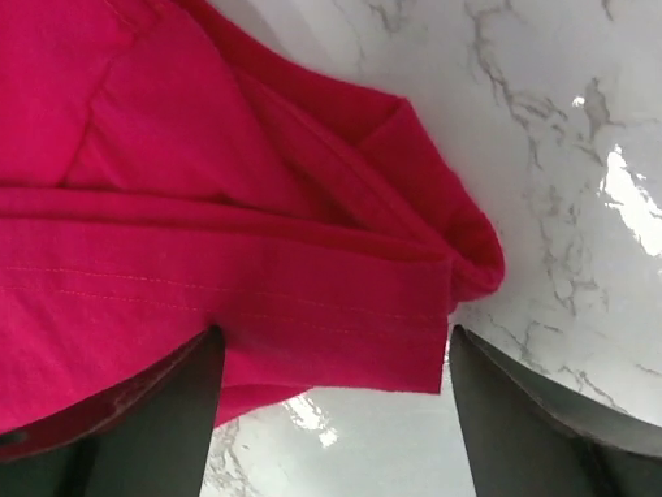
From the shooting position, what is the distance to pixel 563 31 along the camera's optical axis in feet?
0.38

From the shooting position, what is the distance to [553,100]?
121 millimetres

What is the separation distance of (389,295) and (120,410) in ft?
0.23

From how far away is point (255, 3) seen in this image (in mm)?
133

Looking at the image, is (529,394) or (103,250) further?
(103,250)

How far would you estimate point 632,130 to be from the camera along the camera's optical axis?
0.12 m

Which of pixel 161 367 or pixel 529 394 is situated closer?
pixel 529 394

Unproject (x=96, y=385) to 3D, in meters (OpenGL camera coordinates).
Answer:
(-0.076, -0.045, -0.165)

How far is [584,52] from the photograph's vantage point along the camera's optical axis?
0.12m

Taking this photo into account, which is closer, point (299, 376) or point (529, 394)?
point (529, 394)

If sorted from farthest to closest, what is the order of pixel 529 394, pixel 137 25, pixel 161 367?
pixel 137 25, pixel 161 367, pixel 529 394

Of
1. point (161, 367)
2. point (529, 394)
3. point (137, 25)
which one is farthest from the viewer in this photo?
point (137, 25)

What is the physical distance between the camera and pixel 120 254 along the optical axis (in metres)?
0.15

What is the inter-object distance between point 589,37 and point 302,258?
8.6 centimetres

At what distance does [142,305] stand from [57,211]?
3.8 cm

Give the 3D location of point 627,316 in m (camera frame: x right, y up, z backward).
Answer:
(0.080, -0.018, -0.133)

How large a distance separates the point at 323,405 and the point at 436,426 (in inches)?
1.54

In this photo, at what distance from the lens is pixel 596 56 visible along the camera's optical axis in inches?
4.53

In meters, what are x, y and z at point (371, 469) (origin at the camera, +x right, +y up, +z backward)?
(0.015, -0.079, -0.179)

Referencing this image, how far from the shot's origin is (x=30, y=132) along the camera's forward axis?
151 millimetres

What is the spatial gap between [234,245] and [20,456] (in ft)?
0.27

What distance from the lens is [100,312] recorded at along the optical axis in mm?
156

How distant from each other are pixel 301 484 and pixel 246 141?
13.3cm
